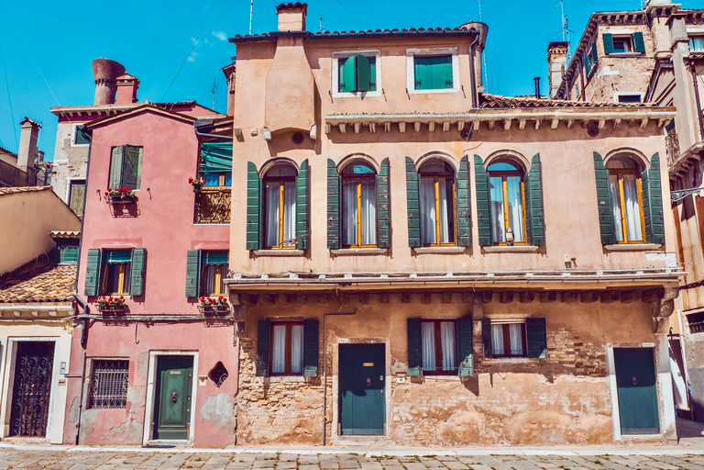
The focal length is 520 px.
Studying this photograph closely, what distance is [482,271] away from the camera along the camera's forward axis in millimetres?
11445

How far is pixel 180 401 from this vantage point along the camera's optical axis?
41.5 ft

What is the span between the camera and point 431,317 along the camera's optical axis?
12.2 m

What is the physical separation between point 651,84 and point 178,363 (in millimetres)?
20000

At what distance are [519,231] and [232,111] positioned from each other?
37.6ft

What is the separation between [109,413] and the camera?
41.2 ft

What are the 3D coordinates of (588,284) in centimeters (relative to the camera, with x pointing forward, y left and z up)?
(1136, -514, -106)

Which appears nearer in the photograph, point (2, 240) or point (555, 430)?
point (555, 430)

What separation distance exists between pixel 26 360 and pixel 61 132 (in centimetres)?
1312

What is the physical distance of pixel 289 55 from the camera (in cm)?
1284

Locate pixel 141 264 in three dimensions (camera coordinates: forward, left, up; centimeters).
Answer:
(1310, 526, -75)

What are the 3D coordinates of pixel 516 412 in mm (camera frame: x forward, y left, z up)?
(11758, -3695, -3984)

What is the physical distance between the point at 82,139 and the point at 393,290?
17.7 meters

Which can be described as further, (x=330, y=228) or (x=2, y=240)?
(x=2, y=240)

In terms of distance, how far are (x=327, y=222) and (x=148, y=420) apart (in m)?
6.36

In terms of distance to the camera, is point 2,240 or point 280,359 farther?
point 2,240

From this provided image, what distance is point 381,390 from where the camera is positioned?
12.1 metres

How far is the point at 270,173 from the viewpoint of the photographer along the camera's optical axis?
12.8 meters

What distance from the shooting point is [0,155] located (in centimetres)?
2258

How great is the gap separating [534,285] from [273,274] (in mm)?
5745

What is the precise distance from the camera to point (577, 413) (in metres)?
11.7
